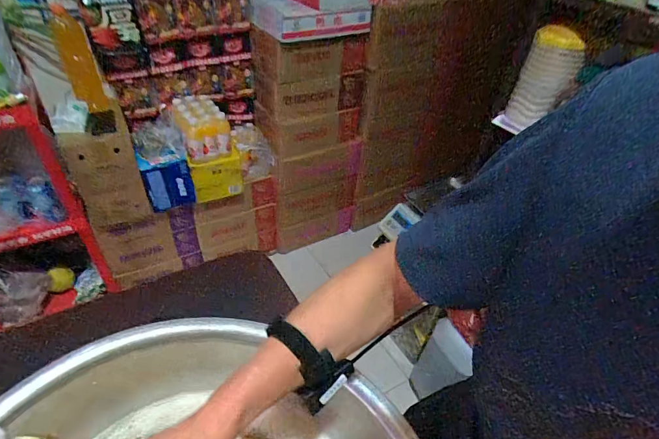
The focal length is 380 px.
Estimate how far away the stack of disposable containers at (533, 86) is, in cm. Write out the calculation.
Edge pixels: (569, 28), (516, 134)
Real size ≈ 31.4 cm
Apparent size = √((569 - 516)² + (134 - 28)²) = 119 px
Depth = focal length × real size / apparent size = 380 × 31.4 / 119 = 100.3 cm
